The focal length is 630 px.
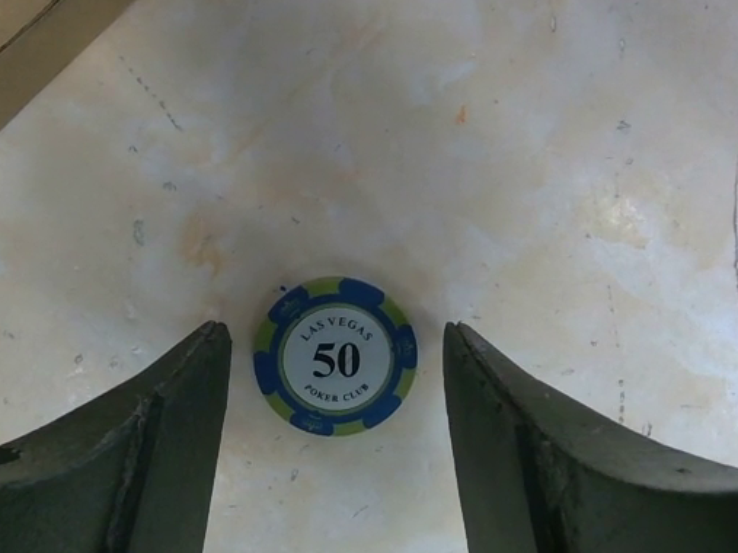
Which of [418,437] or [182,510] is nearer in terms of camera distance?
[182,510]

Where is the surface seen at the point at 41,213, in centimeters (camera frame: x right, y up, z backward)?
(-7.7, 1.5, -14.3)

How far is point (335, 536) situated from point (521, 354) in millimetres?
67

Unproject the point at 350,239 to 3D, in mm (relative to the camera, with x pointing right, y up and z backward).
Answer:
(-5, 9, -152)

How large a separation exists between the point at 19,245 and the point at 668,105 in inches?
6.25

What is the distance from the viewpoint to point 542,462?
0.081 m

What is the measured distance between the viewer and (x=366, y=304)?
0.502 feet

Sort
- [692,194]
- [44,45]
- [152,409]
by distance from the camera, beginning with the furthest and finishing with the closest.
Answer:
[692,194], [44,45], [152,409]

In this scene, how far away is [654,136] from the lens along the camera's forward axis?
154 millimetres

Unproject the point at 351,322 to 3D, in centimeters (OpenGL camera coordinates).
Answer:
(-0.5, -1.1, -15.3)

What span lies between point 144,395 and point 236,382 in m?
0.059

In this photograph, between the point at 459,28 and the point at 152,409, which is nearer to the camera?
the point at 152,409

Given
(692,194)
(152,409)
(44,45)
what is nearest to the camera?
(152,409)

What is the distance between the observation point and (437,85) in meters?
0.147

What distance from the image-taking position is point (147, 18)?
0.138 metres

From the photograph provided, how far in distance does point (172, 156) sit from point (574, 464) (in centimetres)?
11.1

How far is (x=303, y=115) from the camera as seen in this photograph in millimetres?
145

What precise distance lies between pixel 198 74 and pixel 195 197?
0.092 feet

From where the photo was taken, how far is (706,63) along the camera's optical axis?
15.3 cm

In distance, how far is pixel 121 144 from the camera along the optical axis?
0.143 metres

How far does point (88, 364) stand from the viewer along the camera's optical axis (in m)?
0.151

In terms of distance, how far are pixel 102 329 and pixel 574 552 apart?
119 mm

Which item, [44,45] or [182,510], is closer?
[182,510]
